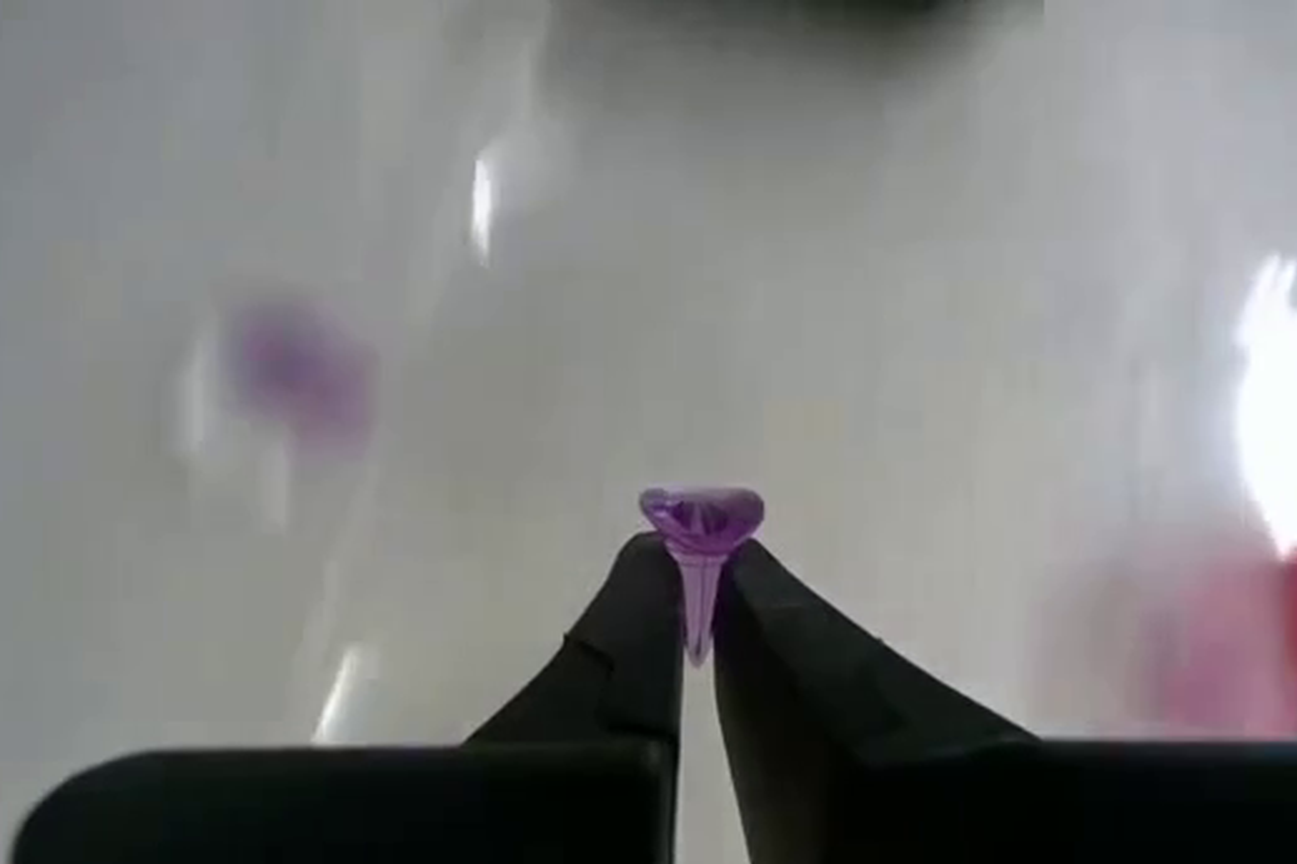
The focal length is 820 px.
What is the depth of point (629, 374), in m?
0.234
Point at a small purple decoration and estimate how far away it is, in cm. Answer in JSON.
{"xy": [296, 364], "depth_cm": 21.2}
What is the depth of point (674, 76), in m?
0.281
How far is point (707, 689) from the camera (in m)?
0.207
